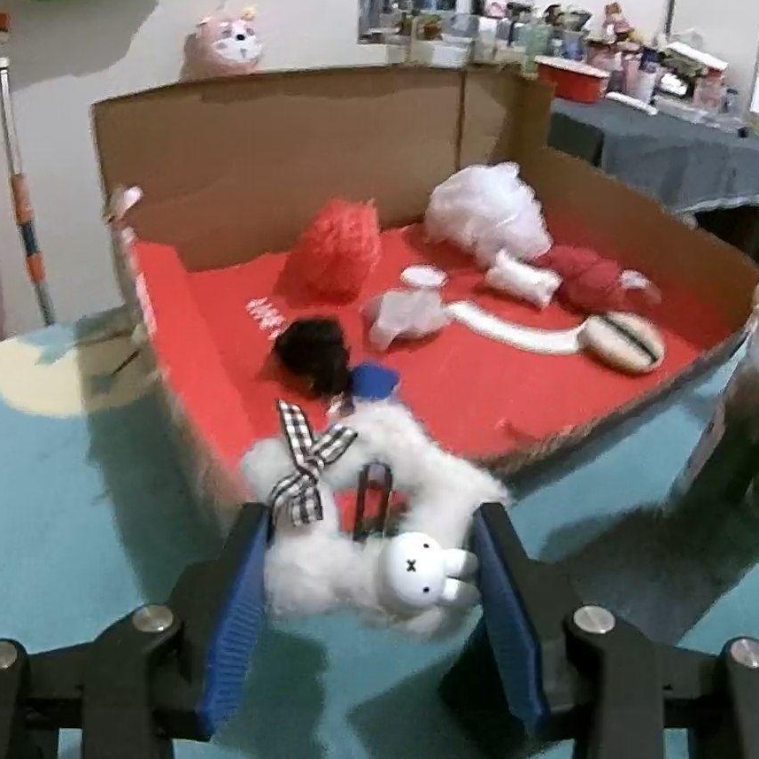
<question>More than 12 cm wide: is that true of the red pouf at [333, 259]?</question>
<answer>Nope.</answer>
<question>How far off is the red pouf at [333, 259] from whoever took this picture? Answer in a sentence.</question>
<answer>Looking through the camera, the red pouf at [333, 259] is about 32.1 cm away.</answer>
